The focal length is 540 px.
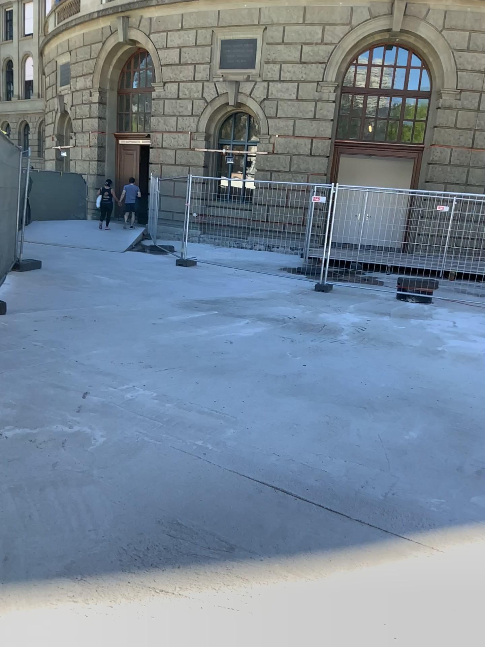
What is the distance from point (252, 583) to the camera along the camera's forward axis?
201 cm

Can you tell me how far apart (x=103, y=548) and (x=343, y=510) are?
3.64ft

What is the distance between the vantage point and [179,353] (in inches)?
193

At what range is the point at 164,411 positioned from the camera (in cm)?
355

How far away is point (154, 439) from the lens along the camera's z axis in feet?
10.2

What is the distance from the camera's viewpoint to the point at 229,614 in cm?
185

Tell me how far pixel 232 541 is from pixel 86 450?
3.49ft

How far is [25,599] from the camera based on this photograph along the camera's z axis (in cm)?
182

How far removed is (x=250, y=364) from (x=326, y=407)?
104 centimetres

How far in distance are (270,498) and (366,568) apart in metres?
0.58

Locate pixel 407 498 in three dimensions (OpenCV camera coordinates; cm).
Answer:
(82, 89, 273)

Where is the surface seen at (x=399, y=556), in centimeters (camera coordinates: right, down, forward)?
(65, 98, 226)

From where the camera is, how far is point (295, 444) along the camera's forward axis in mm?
3225

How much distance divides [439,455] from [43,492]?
2.26 m

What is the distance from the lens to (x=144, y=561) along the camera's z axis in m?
2.07

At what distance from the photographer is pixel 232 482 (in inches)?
106

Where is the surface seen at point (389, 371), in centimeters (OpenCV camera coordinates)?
(133, 46, 495)

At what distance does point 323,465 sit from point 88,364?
222 centimetres
